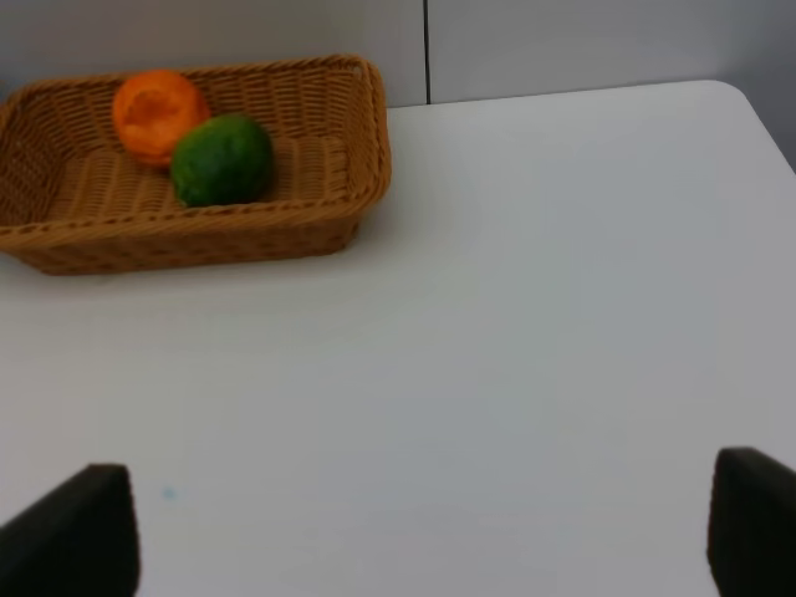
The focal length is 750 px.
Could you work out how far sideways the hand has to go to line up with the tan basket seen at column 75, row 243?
left 20.8 cm
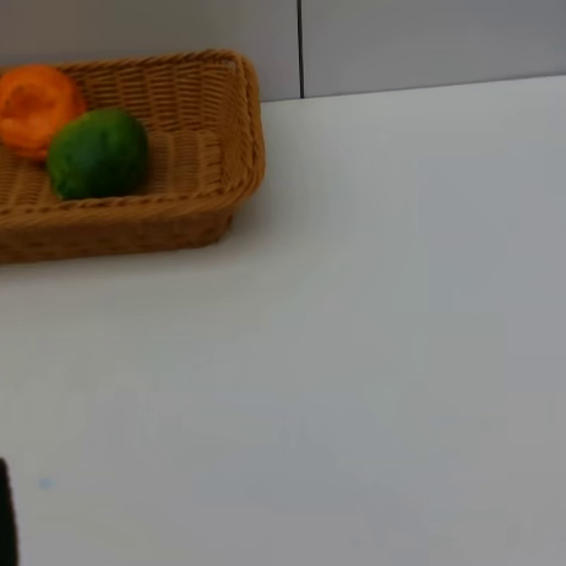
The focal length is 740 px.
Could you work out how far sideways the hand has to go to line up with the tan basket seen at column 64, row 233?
left 14.3 cm
